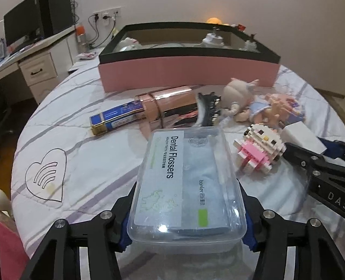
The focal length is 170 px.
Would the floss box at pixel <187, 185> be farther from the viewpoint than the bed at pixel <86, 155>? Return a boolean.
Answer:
False
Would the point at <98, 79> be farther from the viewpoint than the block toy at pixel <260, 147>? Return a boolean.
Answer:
True
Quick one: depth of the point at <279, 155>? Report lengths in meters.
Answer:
0.126 m.
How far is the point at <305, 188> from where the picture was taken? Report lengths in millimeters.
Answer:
116 mm.
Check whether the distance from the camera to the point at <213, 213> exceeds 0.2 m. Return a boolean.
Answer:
False
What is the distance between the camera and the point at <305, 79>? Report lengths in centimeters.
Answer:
150.4 cm.
